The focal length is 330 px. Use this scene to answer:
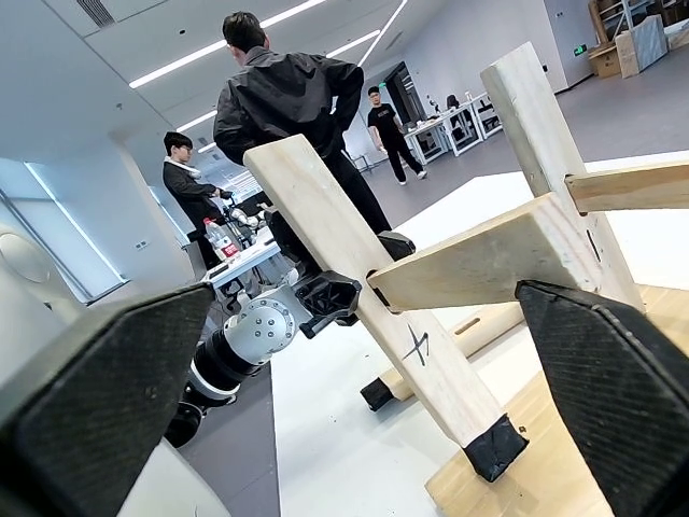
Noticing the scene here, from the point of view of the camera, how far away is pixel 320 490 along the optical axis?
0.958 feet

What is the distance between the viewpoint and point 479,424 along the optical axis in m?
0.203

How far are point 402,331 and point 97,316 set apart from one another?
0.157 meters

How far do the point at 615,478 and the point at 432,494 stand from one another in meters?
0.185

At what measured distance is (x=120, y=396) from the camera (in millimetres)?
63

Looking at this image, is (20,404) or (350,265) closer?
(20,404)

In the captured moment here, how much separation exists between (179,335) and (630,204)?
0.239 m

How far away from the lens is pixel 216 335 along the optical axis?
0.326 m

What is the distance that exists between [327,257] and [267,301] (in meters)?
0.148

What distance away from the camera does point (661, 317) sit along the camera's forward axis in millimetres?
251

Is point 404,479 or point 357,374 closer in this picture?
point 404,479

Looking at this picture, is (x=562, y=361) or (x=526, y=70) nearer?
(x=562, y=361)

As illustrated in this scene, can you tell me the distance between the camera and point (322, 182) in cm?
20.3

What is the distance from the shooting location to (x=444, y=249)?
0.409 ft

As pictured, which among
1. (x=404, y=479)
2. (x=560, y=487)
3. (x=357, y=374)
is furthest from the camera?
(x=357, y=374)

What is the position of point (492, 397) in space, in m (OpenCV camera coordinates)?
(0.087, 0.080, 0.211)

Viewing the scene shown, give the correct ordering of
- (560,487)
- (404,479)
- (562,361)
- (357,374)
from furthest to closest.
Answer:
1. (357,374)
2. (404,479)
3. (560,487)
4. (562,361)

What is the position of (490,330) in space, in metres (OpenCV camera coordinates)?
(0.136, 0.058, 0.336)

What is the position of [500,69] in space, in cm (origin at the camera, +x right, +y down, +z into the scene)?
(8.9, -12.8, 20.5)

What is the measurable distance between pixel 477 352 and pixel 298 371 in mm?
282

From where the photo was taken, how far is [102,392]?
2.32 inches

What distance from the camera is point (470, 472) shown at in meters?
0.213
